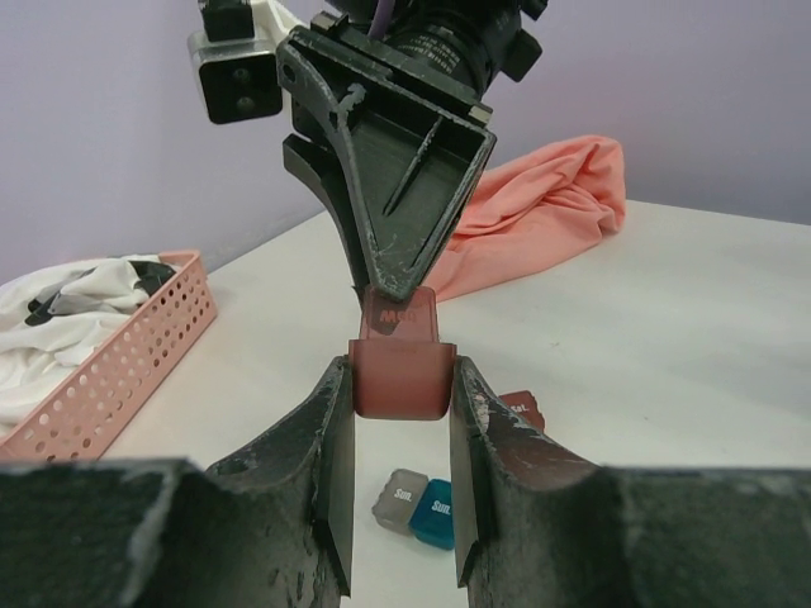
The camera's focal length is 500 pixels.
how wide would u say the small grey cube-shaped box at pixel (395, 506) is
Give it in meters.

0.025m.

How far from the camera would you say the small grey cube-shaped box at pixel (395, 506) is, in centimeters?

32.3cm.

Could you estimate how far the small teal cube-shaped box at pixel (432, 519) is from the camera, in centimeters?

30.9cm.

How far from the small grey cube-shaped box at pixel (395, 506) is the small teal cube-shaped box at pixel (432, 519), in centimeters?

2.7cm.

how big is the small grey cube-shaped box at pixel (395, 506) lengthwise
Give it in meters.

0.040m.

